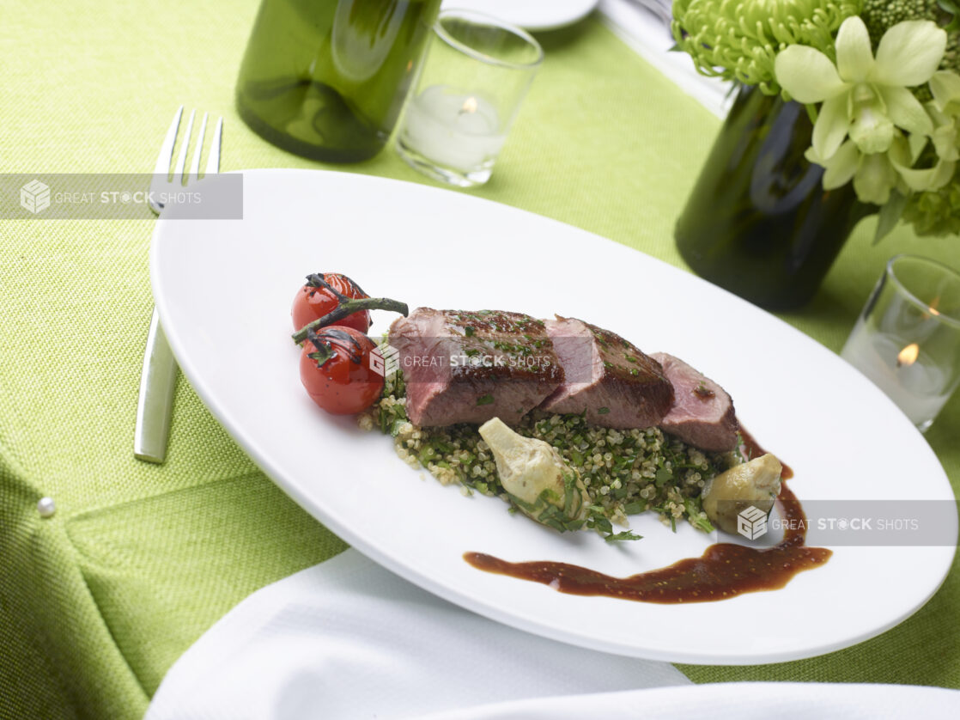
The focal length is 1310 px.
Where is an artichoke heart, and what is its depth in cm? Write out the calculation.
Pixel: (537, 477)
Opposite edges: (485, 423), (582, 526)
Size in the image = √((582 − 485)² + (526 − 423)²) = 141 px
True size ≈ 4.7 cm
Depth = focal length × true size ÷ size in the image = 1310 × 4.7 ÷ 141 = 43.7 cm
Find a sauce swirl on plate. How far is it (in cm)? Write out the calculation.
Pixel: (685, 572)
Opposite edges: (466, 561), (827, 549)
Size in the image = √((827 − 466)² + (561 − 549)²) = 361 px
True size ≈ 12.3 cm
Depth = focal length × true size ÷ size in the image = 1310 × 12.3 ÷ 361 = 44.6 cm
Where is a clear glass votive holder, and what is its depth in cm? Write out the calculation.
Pixel: (465, 96)
Opposite edges: (435, 179), (496, 19)
Size in the image = √((496 − 435)² + (179 − 19)²) = 171 px
True size ≈ 8.1 cm
Depth = focal length × true size ÷ size in the image = 1310 × 8.1 ÷ 171 = 62.1 cm
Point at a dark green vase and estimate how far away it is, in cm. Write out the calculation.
Pixel: (765, 209)
Opposite edges: (762, 93), (769, 308)
Size in the image = √((769 − 762)² + (308 − 93)²) = 215 px
True size ≈ 10.1 cm
Depth = focal length × true size ÷ size in the image = 1310 × 10.1 ÷ 215 = 61.5 cm
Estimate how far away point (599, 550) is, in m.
0.437
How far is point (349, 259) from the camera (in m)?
0.519
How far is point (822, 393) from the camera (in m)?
0.562
